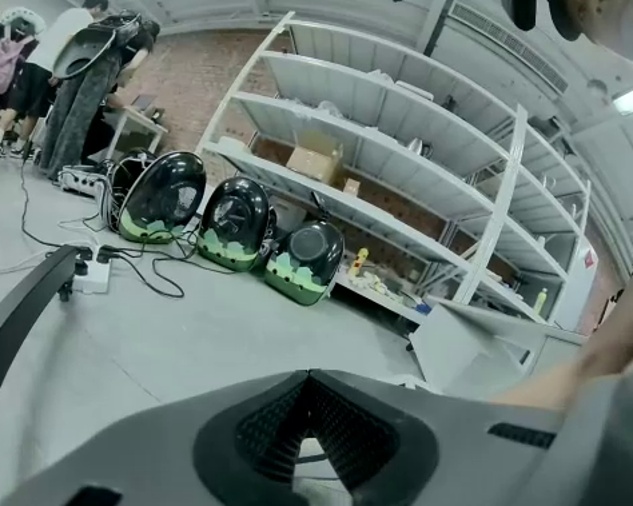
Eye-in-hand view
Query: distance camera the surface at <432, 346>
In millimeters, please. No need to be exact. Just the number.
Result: 778
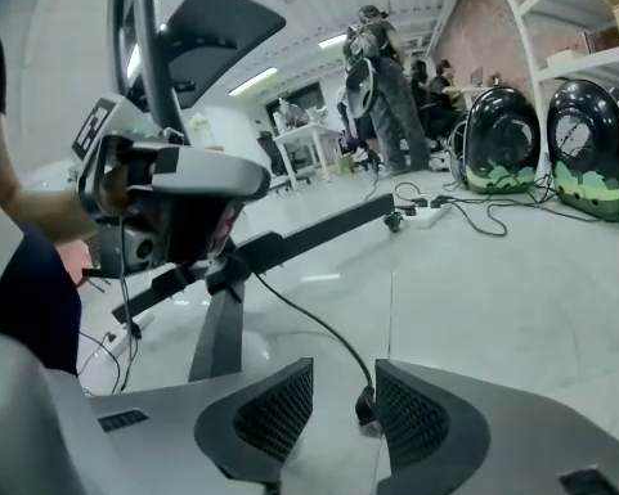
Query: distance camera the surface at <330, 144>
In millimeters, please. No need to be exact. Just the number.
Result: 3245
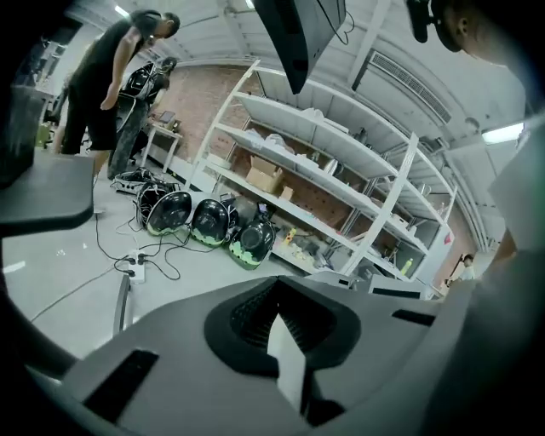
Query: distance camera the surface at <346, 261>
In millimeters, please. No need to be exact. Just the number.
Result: 1794
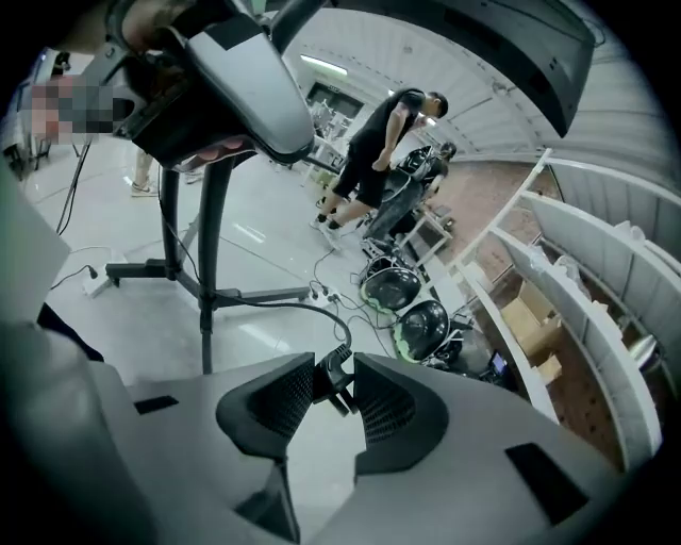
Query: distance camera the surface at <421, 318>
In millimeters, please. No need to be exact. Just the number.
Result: 802
